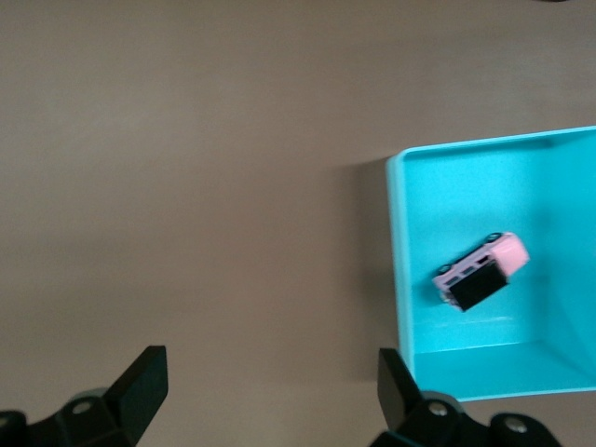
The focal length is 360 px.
side-to-side offset of the pink jeep toy located at (481,274) from fingertips Answer: right 254 millimeters
How far must I push the gripper forward so the fingertips line up with the pink jeep toy located at (481,274)? Answer: about 305 millimeters
